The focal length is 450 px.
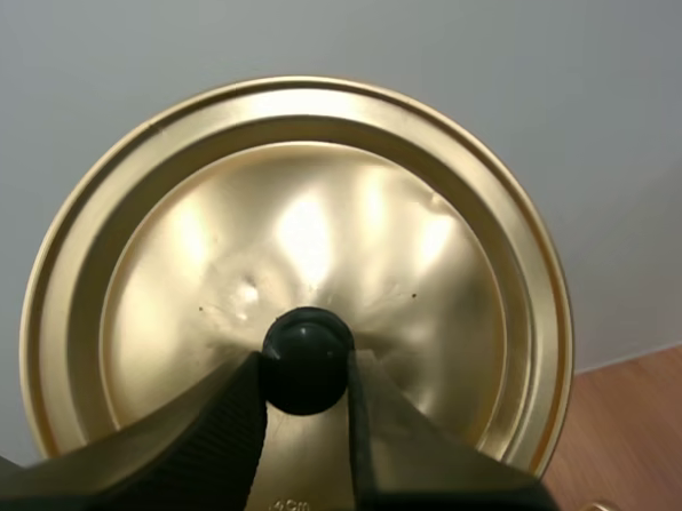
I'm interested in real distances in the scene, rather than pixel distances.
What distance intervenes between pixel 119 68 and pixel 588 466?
0.495 metres

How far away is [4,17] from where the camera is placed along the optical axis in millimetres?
227

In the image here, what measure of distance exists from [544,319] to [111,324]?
0.145m

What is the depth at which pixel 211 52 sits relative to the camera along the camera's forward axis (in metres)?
0.242

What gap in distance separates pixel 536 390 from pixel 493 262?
0.145 feet

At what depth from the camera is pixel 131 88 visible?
0.251 m

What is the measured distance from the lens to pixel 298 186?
15.4 cm

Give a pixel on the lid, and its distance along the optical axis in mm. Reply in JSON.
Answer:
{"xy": [437, 270], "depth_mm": 152}

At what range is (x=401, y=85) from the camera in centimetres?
26.3

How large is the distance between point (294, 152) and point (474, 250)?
0.071 metres

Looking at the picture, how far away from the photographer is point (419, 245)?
0.501 ft

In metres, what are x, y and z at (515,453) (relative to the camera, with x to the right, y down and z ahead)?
(0.056, 0.064, 0.140)

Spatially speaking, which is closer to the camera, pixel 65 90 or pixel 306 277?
pixel 306 277

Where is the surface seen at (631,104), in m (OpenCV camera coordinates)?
(0.190, -0.099, 0.284)

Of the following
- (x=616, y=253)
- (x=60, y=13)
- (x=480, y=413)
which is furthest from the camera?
(x=616, y=253)

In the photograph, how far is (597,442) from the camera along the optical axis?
422 millimetres

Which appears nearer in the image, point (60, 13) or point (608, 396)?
point (60, 13)

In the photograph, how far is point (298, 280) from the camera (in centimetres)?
15.0
